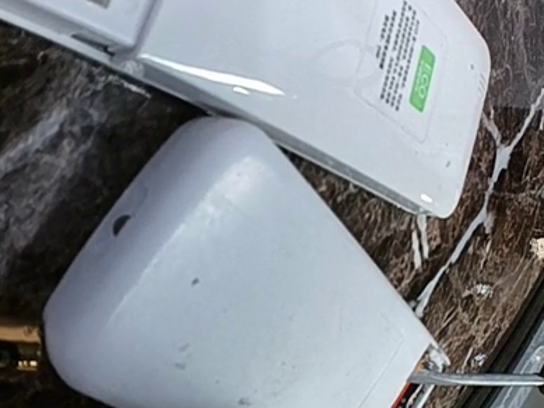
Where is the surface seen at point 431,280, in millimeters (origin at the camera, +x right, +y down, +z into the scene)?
(58, 27, 165)

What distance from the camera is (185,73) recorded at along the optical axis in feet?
0.221

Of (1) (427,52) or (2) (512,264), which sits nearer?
(1) (427,52)

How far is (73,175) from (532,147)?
217 mm

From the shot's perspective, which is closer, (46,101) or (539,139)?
(46,101)

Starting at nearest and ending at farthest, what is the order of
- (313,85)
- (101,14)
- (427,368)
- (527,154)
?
(101,14), (313,85), (427,368), (527,154)

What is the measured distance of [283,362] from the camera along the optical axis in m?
0.092

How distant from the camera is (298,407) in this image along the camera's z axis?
0.327ft

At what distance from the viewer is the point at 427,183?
0.115 m

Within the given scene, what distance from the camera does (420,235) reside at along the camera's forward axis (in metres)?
0.153

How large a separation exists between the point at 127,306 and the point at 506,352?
0.262 m

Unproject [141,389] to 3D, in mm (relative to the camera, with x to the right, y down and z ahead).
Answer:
(-21, 31, 73)

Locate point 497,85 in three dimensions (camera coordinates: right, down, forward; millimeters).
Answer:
(91, -46, 175)

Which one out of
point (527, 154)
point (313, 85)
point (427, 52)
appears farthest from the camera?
point (527, 154)

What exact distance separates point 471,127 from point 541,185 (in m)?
0.145

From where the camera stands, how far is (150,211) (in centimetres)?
6.9

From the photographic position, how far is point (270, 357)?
9.0 centimetres

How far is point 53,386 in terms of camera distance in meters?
0.080

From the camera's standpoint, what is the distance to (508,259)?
22.0 cm

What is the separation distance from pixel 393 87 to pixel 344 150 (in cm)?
1.9

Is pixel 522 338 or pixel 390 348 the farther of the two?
pixel 522 338

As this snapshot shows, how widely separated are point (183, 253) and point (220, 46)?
3.2cm
